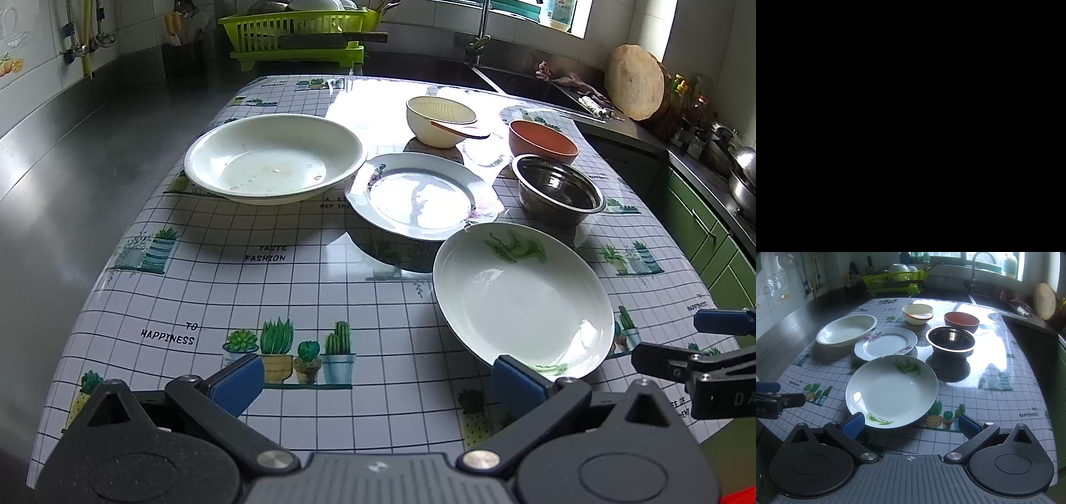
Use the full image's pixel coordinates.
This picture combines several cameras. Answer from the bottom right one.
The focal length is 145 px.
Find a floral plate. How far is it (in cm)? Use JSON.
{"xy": [886, 343], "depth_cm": 40.9}
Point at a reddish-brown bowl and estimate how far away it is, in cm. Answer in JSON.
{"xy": [961, 320], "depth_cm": 45.1}
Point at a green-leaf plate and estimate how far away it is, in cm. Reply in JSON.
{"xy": [892, 389], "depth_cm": 29.3}
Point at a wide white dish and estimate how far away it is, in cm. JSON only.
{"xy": [846, 329], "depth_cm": 51.1}
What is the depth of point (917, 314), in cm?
43.7
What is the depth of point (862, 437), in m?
0.225
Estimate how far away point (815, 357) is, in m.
0.399
